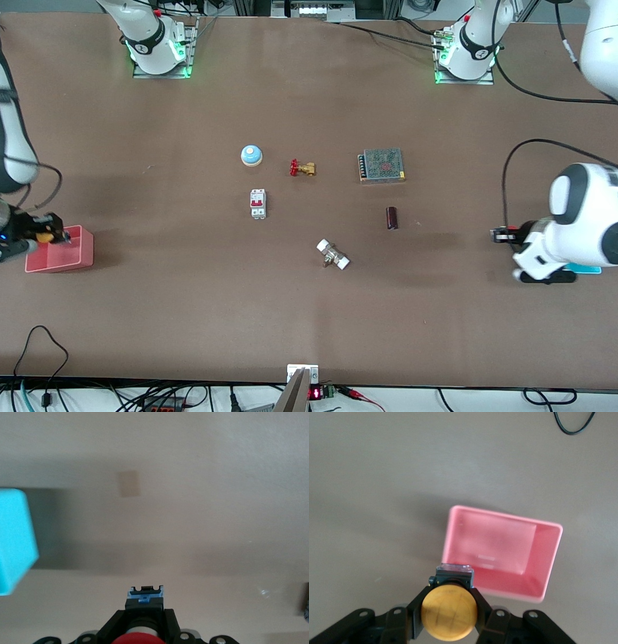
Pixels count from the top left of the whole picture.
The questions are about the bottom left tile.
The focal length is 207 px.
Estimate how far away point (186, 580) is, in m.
0.297
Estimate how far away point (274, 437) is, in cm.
22.7
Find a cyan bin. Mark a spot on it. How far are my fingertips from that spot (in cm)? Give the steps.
Where the fingertips would meet: pixel (144, 620), depth ~ 16.4 cm
Cyan bin: pixel (7, 540), depth ~ 21.2 cm
Forward = object depth - fingertip depth = 21.2 - 16.4 = 4.8 cm
Right of the fingertips ~ -14.5 cm
Down from the fingertips ~ -6.4 cm
Straight-line distance = sqrt(forward**2 + right**2 + down**2) = sqrt(4.8**2 + (-14.5)**2 + (-6.4)**2) = 16.6 cm
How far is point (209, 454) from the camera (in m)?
0.233
